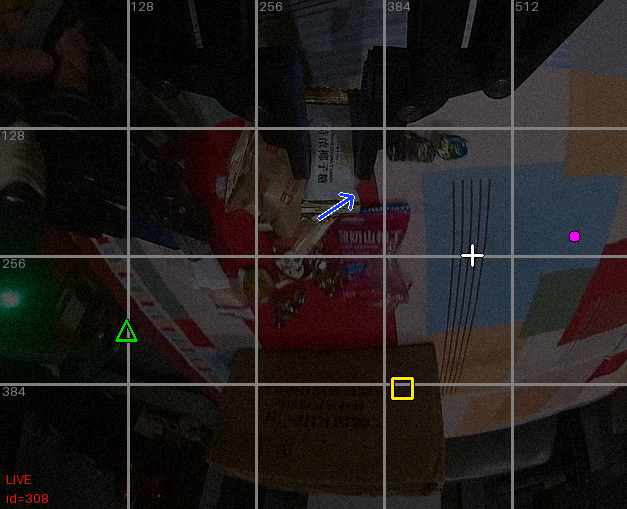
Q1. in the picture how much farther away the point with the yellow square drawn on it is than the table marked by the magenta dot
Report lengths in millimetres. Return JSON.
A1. {"answer_mm": 78}

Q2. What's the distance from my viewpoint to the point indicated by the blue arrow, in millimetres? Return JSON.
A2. {"answer_mm": 127}

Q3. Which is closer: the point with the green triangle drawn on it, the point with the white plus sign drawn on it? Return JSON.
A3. {"answer": "point with the white plus sign drawn on it"}

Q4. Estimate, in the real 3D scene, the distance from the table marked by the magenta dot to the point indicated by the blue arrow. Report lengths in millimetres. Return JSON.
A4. {"answer_mm": 214}

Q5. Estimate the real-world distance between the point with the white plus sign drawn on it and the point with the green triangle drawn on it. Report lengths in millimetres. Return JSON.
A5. {"answer_mm": 627}

